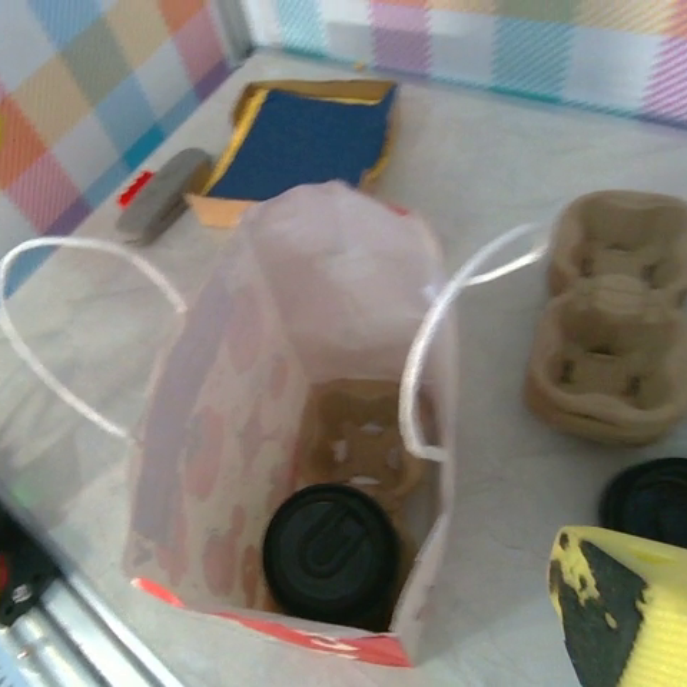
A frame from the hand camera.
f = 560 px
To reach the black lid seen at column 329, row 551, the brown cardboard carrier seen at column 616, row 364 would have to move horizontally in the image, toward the left.
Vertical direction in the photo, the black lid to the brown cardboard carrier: up.
